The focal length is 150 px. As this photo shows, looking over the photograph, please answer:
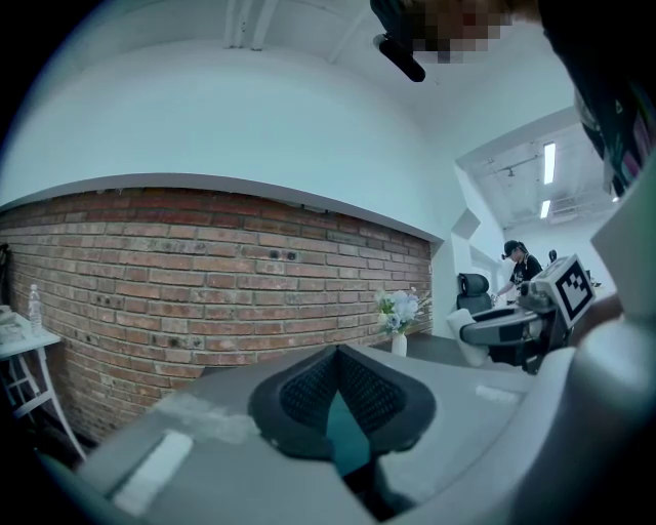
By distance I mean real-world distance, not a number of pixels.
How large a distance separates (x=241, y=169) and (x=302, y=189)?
227mm

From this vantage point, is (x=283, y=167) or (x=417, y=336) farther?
(x=417, y=336)

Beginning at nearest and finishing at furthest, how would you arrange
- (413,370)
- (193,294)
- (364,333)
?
(413,370)
(193,294)
(364,333)

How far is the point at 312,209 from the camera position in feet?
2.249

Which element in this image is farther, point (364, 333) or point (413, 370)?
point (364, 333)

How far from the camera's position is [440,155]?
1027 millimetres

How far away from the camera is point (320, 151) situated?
57.8cm

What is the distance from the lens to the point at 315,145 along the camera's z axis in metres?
0.571

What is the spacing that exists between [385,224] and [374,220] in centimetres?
7.8

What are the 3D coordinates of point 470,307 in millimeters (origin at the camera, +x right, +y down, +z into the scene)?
(977, 299, 842)

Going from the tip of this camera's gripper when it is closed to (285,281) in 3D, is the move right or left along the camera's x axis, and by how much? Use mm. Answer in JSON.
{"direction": "left", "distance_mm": 187}

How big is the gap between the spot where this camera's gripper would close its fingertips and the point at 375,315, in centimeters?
73.9

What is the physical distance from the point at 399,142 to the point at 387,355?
1.288 m

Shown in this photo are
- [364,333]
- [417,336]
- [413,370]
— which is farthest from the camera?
[417,336]

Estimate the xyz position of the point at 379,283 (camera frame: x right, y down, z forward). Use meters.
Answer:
(0.266, 0.105, 0.815)

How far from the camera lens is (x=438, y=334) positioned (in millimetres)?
979

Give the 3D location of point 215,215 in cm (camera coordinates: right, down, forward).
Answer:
(-44.0, -18.6, 50.0)

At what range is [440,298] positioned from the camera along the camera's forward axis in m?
1.018

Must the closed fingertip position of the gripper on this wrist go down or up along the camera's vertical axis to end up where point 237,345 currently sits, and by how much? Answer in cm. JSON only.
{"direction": "down", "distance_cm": 24.4}

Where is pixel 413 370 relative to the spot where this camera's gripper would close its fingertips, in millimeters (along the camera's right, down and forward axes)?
(34, 0, -46)

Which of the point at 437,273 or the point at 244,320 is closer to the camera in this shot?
the point at 244,320

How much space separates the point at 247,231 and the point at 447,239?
128.6 centimetres

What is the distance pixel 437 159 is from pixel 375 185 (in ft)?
3.134

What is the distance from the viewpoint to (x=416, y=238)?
103.5 cm

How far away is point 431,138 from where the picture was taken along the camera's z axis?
1081 millimetres

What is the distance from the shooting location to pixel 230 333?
1.567 feet

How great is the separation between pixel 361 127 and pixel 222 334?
121.6 cm
